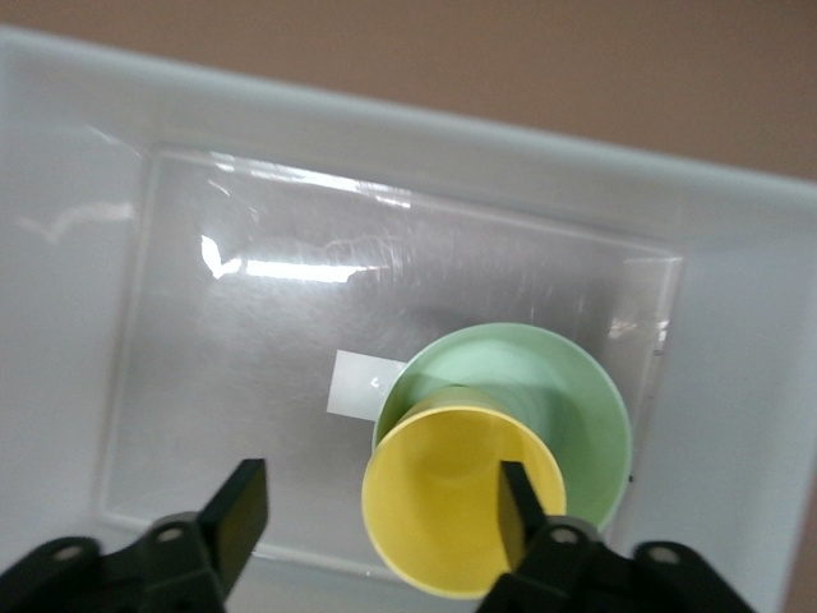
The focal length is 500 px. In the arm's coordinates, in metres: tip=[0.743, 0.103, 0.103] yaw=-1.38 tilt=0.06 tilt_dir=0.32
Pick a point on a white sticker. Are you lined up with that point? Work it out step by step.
White sticker: at (364, 379)
Spot straight below the gripper: (389, 456)
Offset right in the picture ≈ -0.017 m
Offset up in the picture ≈ 0.023 m
Picture right, in the arm's axes = (cos(yaw), sin(yaw)) = (cos(-1.38), sin(-1.38)) = (0.190, -0.982)
Picture up, in the arm's axes = (-sin(yaw), cos(yaw)) = (0.982, 0.190)
Move = offset right * picture right + offset up * picture up = -0.017 * (0.190, -0.982) + 0.023 * (0.982, 0.190) = (0.019, 0.021) m
New position = tip + move = (0.743, 0.103) + (0.019, 0.021) = (0.762, 0.124) m
Distance to move = sqrt(0.019^2 + 0.021^2) = 0.028 m
Lined up (within 0.02 m)? 0.028 >= 0.02, so no
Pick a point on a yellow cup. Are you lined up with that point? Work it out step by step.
Yellow cup: at (432, 471)
Spot straight below the gripper: (389, 456)
Offset right in the picture ≈ 0.019 m
Offset up in the picture ≈ -0.026 m
Picture right, in the arm's axes = (cos(yaw), sin(yaw)) = (cos(-1.38), sin(-1.38)) = (0.190, -0.982)
Picture up, in the arm's axes = (-sin(yaw), cos(yaw)) = (0.982, 0.190)
Move = offset right * picture right + offset up * picture up = 0.019 * (0.190, -0.982) + (-0.026) * (0.982, 0.190) = (-0.022, -0.024) m
New position = tip + move = (0.743, 0.103) + (-0.022, -0.024) = (0.721, 0.079) m
Distance to move = sqrt((-0.022)^2 + (-0.024)^2) = 0.033 m
Lined up (within 0.02 m)? 0.033 >= 0.02, so no
